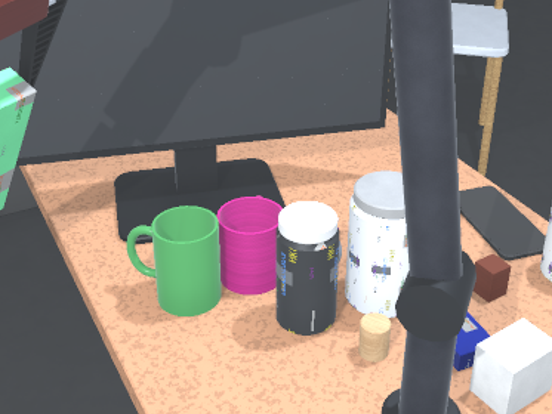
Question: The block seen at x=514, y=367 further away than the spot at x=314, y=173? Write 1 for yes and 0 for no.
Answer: 0

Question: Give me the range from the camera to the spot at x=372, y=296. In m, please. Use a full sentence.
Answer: From the viewpoint of this photo, the spot at x=372, y=296 is 0.886 metres away.

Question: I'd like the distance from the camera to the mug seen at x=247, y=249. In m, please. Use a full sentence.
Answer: The distance between the lens and the mug seen at x=247, y=249 is 0.906 metres.

